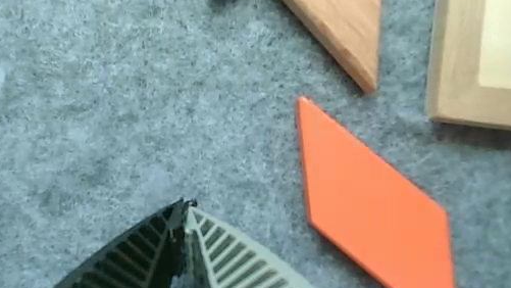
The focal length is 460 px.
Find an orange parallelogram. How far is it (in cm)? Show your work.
Location: (379, 218)
Edge pixels: (348, 255), (409, 181)
Apparent span = √((409 - 348)² + (255 - 181)²) = 96 px
Actual span ≈ 2.5 cm
Distance from the camera = focal length × actual span / apparent span = 460 × 2.5 / 96 = 12.0 cm
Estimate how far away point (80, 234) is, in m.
0.13
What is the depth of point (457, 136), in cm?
12.9
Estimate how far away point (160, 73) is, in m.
0.13
